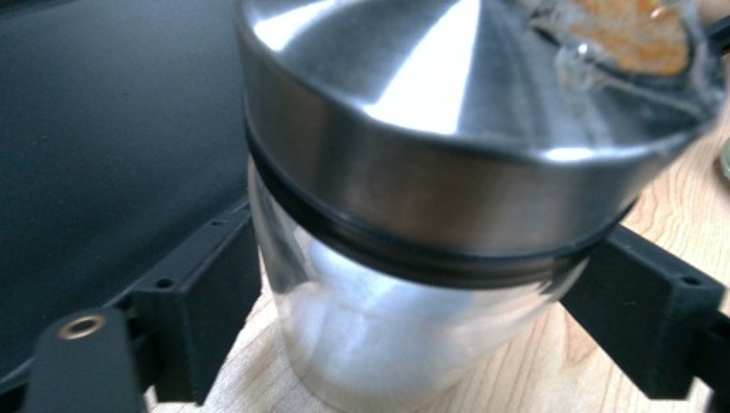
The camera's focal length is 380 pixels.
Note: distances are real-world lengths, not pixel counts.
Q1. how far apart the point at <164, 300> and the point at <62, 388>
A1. 0.7 inches

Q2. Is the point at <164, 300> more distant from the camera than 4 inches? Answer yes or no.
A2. no

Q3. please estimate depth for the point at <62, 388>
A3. 2.0 inches

